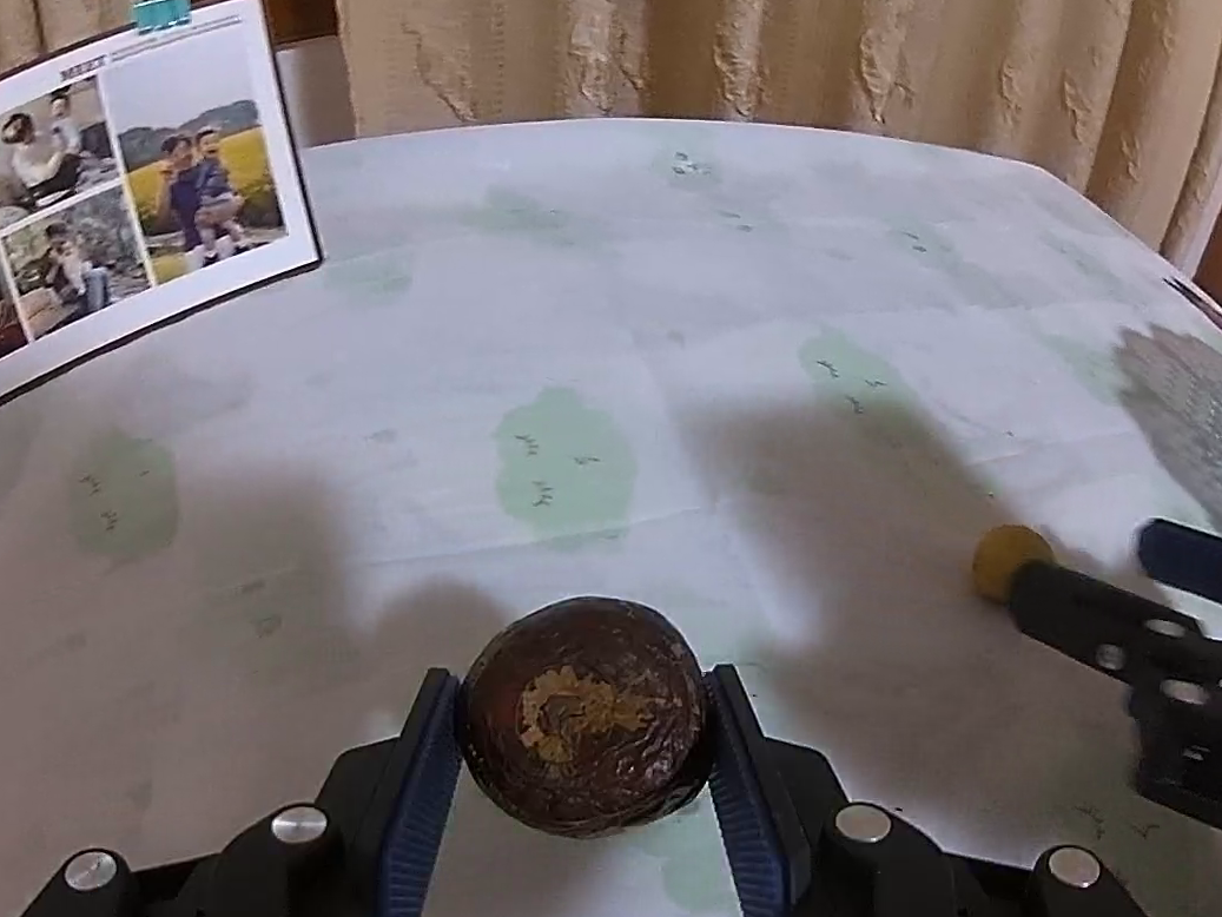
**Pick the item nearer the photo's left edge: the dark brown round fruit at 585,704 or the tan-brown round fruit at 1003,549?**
the dark brown round fruit

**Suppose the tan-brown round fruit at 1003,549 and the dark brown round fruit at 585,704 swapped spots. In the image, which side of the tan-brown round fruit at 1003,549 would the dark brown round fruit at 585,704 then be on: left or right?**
right

